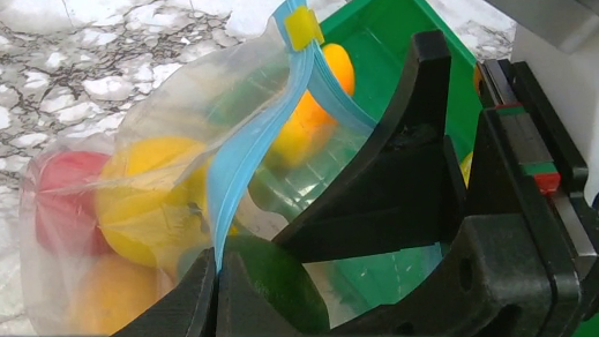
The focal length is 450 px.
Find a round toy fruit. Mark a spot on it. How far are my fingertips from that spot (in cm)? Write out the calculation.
Where the fingertips would meet: pixel (221, 260), depth ≈ 14.9 cm
Round toy fruit: pixel (67, 229), depth ≈ 32.4 cm
Forward = object depth − fingertip depth = 32.4 − 14.9 = 17.5 cm
Right of the fingertips ≈ -11.8 cm
Down from the fingertips ≈ 0.0 cm
Straight-line distance = √(forward² + right² + down²) = √(17.5² + (-11.8)² + 0.0²) = 21.1 cm
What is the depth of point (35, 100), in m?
0.36
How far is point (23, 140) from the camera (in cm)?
34.8
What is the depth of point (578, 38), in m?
0.09
